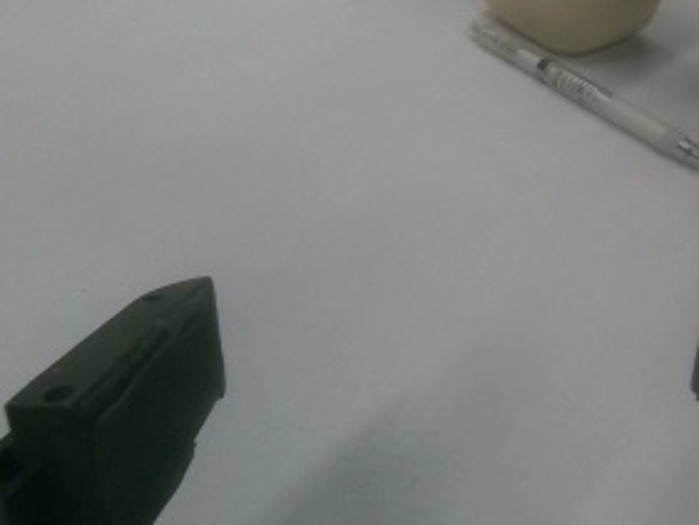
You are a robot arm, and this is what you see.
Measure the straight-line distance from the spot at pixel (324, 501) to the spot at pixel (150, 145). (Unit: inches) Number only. 6.4
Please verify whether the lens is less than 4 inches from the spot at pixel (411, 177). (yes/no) No.
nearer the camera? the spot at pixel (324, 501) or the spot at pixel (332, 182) spot at pixel (324, 501)
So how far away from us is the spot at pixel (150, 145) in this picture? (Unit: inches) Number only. 9.1
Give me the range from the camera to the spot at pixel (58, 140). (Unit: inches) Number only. 9.1
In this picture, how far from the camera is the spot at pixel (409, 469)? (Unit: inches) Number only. 5.5
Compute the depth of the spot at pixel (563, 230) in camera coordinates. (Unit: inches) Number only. 7.8
